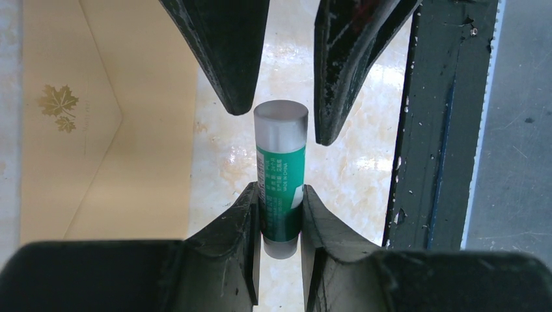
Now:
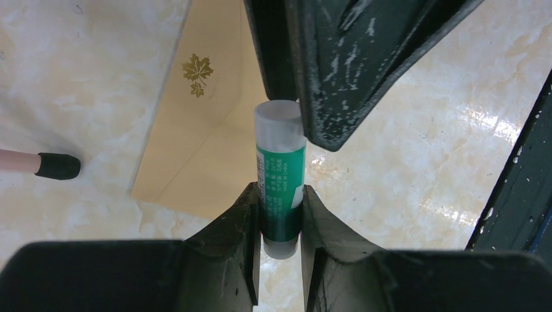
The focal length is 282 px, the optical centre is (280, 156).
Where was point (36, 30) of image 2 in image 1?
out of view
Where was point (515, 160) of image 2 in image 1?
[406, 110]
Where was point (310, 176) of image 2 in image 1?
[225, 179]
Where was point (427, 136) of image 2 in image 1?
hidden
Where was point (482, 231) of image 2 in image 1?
[397, 180]
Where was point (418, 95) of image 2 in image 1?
[306, 72]
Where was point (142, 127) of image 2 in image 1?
[7, 184]
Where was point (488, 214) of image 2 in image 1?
[398, 164]
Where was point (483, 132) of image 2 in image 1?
[374, 91]
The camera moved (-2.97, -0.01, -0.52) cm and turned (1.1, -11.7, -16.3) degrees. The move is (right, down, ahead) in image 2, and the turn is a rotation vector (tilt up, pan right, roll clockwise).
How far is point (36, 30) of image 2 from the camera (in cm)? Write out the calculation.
Same point in image 1: out of view, so can't triangulate
Estimated depth ≈ 20.8 cm
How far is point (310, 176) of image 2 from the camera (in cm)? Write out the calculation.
Same point in image 1: (225, 179)
Lens distortion: small
Without the rotation = (225, 179) rotated by (-1.1, 11.7, 16.3) degrees = (278, 176)
Parallax in x = 278 - 310 = -32 px
Pixels from centre = 278 - 280 = -2 px
Depth = (focal length · move right - pixels from centre · move ahead) / parallax = (282 · (-2.97) - (-2) · (-0.52)) / (-32) = (-837.54 - 1.04) / (-32) = -838.58 / (-32) = 26.2 cm
